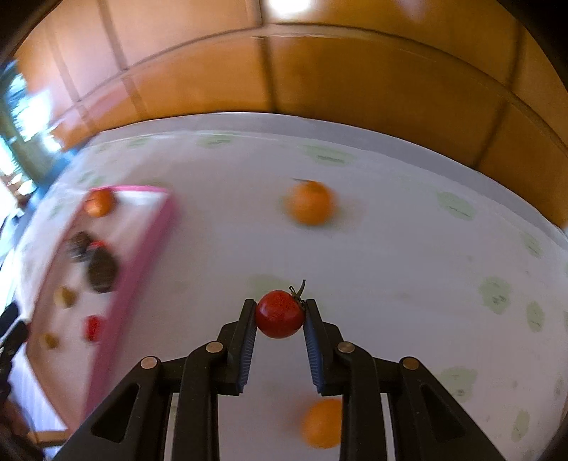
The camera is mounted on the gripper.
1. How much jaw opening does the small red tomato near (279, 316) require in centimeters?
Approximately 2.4 cm
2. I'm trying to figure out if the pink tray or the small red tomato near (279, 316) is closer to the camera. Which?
The small red tomato
